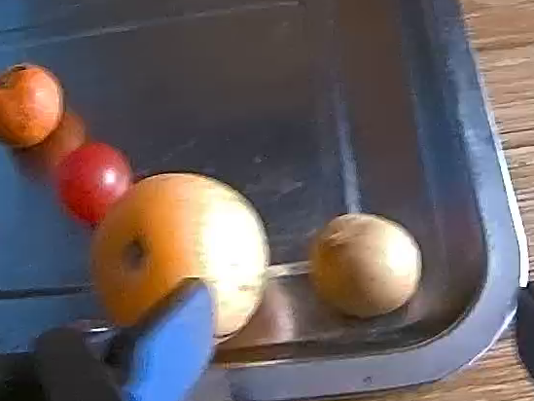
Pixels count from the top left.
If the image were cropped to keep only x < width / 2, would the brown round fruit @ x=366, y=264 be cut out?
yes

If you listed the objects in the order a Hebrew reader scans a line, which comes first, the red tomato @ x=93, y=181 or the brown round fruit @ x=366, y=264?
the brown round fruit

